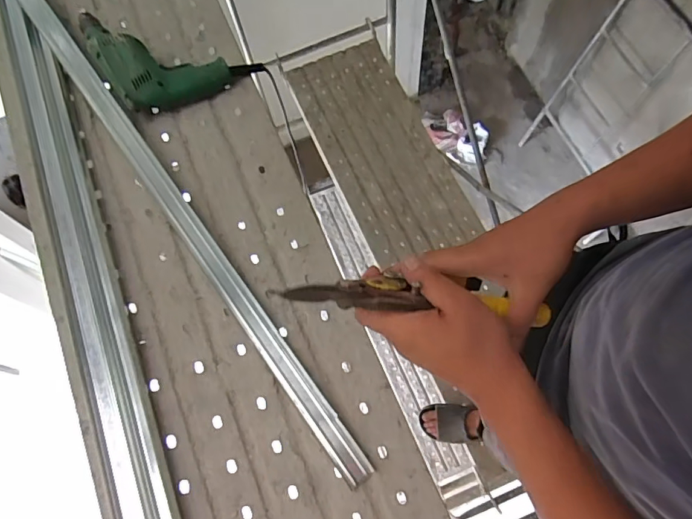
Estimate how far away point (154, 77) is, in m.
0.744
